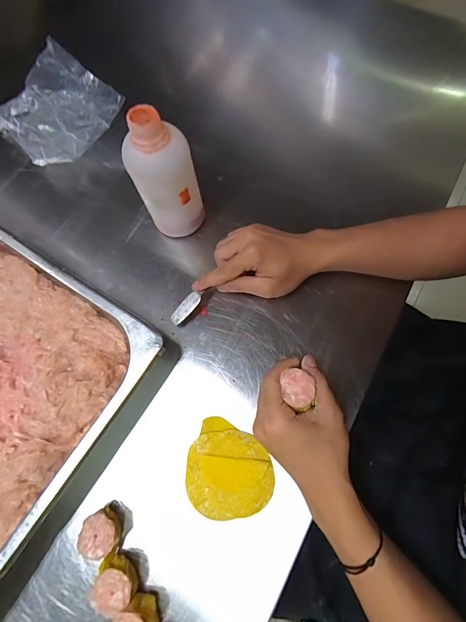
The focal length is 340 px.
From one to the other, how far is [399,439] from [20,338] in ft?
1.50

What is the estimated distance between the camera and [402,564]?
32.6cm

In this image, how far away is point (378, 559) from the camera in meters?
0.32

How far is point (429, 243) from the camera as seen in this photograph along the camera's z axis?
1.264ft

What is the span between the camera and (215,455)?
390 millimetres

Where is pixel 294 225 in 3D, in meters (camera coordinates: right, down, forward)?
(0.433, -0.611, 2.310)

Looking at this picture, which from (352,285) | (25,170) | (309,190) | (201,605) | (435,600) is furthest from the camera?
(309,190)

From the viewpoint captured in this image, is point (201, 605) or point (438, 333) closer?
point (201, 605)

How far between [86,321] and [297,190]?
206.4cm

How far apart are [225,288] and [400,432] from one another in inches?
10.60

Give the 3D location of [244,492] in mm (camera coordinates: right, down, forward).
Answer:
(13, 187, 380)

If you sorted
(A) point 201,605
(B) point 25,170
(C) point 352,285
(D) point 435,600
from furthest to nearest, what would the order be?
1. (B) point 25,170
2. (C) point 352,285
3. (A) point 201,605
4. (D) point 435,600

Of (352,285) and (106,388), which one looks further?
(352,285)

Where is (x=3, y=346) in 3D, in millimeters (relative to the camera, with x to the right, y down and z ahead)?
(-279, 39, 424)

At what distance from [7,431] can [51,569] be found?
14.7cm

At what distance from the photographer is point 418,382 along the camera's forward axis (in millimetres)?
433

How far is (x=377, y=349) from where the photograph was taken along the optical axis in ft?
1.42

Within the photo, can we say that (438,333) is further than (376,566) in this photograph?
Yes

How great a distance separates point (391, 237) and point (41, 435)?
43.6 centimetres

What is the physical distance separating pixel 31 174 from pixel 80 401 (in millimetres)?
380

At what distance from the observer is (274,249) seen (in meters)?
0.39

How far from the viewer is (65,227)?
0.48 m

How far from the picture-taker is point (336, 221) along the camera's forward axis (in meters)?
2.33
